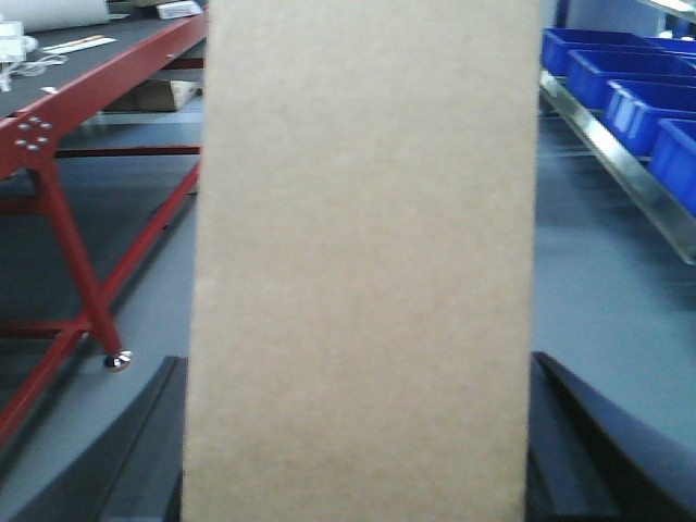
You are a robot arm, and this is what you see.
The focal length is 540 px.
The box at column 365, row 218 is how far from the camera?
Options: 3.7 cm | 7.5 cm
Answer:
7.5 cm
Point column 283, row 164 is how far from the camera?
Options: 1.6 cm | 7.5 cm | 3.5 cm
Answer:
7.5 cm
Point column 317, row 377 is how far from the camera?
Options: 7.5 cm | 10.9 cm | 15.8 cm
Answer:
7.5 cm
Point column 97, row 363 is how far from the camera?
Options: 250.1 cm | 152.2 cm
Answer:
152.2 cm
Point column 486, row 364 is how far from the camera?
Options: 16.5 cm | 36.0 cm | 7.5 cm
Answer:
7.5 cm
